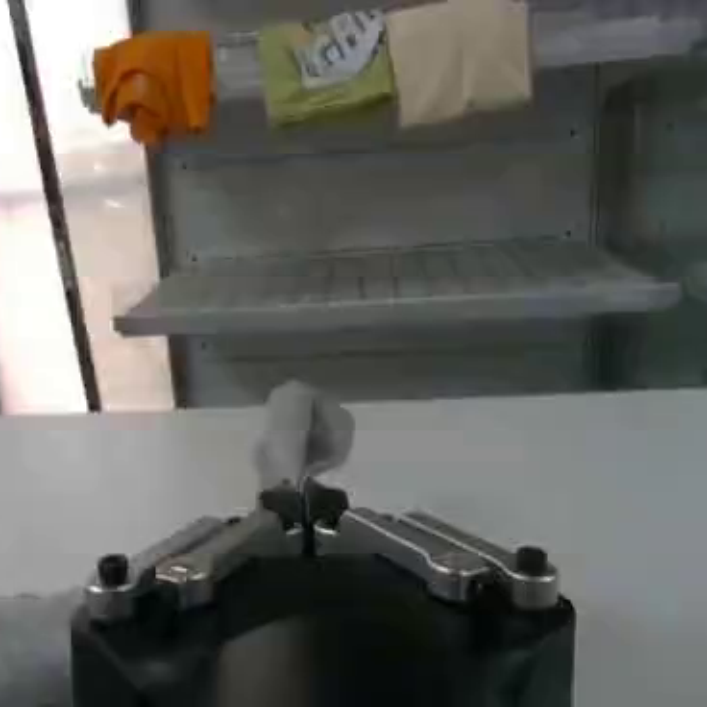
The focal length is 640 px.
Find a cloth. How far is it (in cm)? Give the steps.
Pixel: (156, 68)
Opposite edges: (97, 89), (212, 89)
Size in pixels = 212 - 97 = 115 px
True size ≈ 18.0 cm
Distance from the camera = focal length × true size / size in pixels = 640 × 18.0 / 115 = 100.2 cm
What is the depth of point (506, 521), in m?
0.344
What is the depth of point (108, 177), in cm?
159.6
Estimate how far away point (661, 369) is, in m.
1.158
